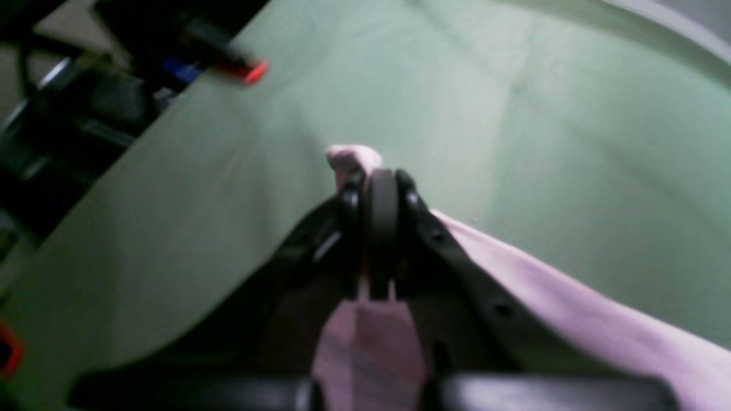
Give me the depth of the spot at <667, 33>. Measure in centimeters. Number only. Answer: 39.8
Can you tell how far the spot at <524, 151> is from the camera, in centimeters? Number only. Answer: 30.9
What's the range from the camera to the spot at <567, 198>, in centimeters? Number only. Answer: 28.5
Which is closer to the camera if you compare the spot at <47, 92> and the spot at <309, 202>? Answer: spot at <309, 202>
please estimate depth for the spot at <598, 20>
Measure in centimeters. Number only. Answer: 40.6
